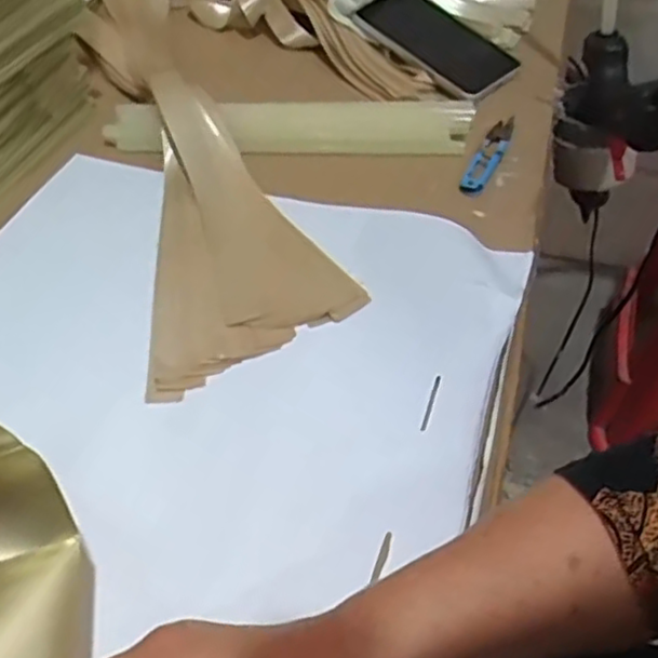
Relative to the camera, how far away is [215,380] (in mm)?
495

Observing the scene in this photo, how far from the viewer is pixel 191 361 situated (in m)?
0.502

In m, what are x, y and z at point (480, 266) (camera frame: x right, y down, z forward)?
(0.106, -0.044, 0.521)

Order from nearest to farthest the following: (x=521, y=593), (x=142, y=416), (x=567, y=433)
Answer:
(x=521, y=593) → (x=142, y=416) → (x=567, y=433)

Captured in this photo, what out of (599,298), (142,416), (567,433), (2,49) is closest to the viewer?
(142,416)

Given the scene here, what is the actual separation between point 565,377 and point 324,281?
0.905 m

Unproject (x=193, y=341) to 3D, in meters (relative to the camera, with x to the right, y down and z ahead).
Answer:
(-0.092, 0.009, 0.511)

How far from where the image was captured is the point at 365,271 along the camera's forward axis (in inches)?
21.36

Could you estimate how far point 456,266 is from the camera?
1.691 feet

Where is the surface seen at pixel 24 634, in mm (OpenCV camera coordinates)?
(-132, 132, 325)

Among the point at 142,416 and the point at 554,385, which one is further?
the point at 554,385

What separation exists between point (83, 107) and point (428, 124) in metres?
0.322

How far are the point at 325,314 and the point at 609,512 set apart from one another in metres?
0.257

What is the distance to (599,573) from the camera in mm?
316

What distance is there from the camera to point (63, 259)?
596 mm

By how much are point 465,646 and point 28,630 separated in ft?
0.619

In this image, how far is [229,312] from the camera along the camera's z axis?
528 millimetres

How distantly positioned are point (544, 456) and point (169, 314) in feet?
2.903

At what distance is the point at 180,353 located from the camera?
0.505 meters

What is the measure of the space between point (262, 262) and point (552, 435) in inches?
35.64

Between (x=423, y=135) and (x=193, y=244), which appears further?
(x=423, y=135)

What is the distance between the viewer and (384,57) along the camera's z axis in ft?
2.381
